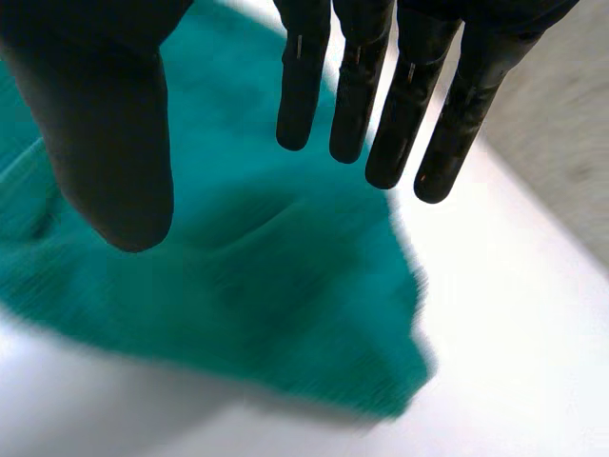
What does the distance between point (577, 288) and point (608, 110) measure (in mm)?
267

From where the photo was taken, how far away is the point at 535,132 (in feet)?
1.953

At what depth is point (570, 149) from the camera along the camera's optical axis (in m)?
0.568

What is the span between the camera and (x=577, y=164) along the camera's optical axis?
1.857 feet

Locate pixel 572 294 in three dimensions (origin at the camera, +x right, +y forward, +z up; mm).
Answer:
(329, 450, -84)

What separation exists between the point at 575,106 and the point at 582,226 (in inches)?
7.19

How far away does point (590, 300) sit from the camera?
0.465 m

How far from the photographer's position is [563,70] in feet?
1.819

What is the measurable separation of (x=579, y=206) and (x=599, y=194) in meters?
0.030

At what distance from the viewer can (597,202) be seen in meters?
0.558

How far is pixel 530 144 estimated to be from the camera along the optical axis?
0.603m

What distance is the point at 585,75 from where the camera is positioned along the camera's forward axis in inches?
21.20

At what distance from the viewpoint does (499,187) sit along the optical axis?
54.3 cm

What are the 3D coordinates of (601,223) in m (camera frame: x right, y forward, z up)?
(0.454, 0.560, 0.003)

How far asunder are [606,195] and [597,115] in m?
0.118

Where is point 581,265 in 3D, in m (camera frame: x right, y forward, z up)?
(0.395, 0.522, -0.056)
